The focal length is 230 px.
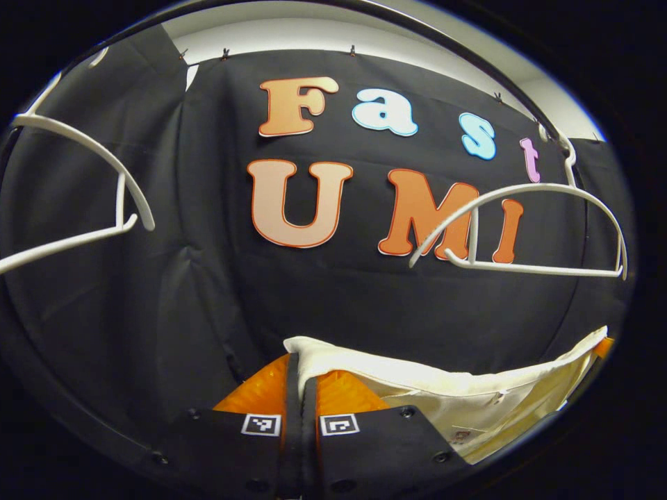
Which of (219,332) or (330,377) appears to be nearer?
(330,377)

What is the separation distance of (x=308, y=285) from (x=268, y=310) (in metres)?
0.20

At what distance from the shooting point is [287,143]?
2.005 ft

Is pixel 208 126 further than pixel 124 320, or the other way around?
pixel 208 126

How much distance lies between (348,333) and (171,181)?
0.86 meters

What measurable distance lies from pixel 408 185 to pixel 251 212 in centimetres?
50.5

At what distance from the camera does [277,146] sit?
61.3 cm

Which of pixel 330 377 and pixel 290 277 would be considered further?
pixel 290 277

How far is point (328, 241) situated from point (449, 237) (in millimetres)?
405

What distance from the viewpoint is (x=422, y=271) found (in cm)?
72.0

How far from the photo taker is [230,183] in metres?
0.67

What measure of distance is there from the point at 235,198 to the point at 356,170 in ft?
1.34

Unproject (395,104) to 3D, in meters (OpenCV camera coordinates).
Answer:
(0.247, -0.580, 0.607)

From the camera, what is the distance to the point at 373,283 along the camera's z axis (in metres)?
0.72

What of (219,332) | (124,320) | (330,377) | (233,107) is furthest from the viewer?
(219,332)

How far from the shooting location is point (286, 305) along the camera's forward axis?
2.453ft

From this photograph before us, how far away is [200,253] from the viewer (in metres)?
0.68

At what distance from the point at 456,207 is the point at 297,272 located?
59.2cm

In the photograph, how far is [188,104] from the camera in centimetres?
52.2

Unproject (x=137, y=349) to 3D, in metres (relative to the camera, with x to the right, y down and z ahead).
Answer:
(-0.532, 0.324, 0.373)

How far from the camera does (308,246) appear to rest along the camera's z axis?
69.1 cm

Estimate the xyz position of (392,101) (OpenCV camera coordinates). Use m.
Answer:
(0.239, -0.595, 0.606)

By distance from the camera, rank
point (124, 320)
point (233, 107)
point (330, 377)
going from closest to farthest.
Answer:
1. point (330, 377)
2. point (124, 320)
3. point (233, 107)
